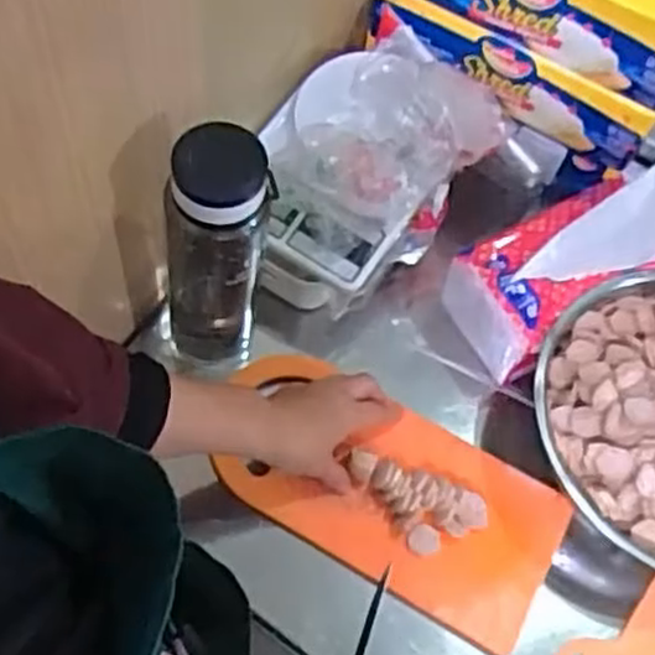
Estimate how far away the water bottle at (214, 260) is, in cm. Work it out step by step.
Edges: (232, 122), (196, 368)
Physical size ~ 19.5 cm
Size in pixels = sqrt((232 - 196)**2 + (368 - 122)**2) = 249 px
Focal length ~ 860 px
Distance from the camera = focal length * physical size / size in pixels = 860 * 19.5 / 249 = 67.3 cm
